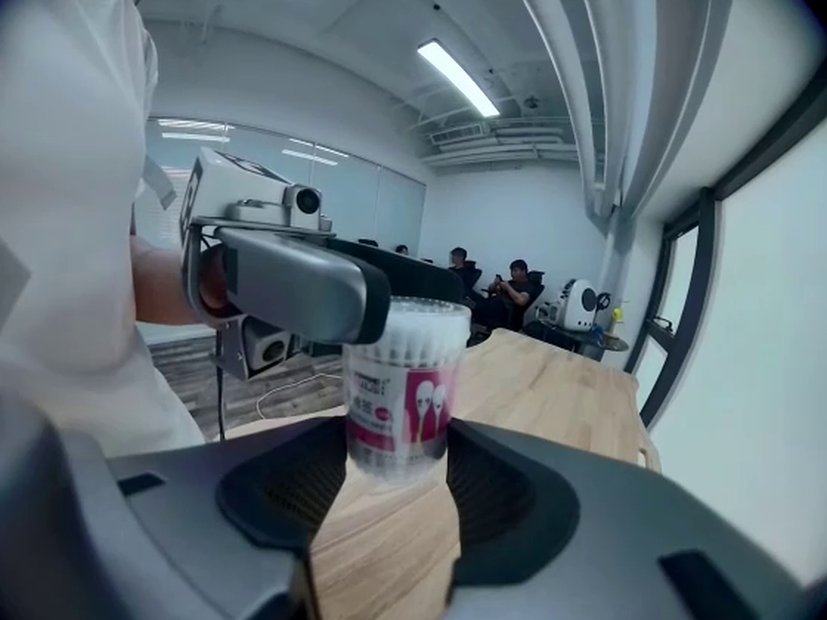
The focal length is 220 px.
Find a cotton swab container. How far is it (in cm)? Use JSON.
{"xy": [397, 380], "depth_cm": 7.5}
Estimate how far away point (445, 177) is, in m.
3.84
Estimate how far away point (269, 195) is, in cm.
12.8
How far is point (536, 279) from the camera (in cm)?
259.8
